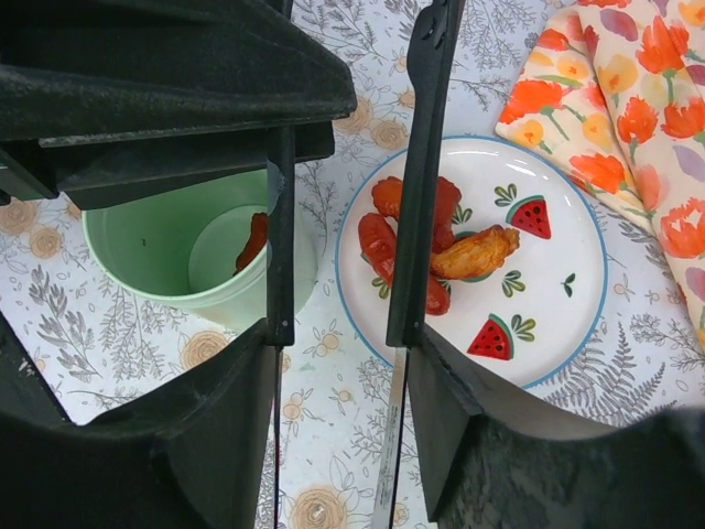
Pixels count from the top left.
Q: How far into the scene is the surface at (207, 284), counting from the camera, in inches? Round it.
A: 15 in.
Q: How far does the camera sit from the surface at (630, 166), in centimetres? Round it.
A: 38 cm.
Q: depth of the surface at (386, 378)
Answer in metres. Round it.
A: 0.37 m.
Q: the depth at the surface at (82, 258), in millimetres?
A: 396 mm.
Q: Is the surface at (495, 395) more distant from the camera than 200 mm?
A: No.
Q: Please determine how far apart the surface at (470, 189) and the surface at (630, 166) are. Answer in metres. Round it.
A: 0.13 m.
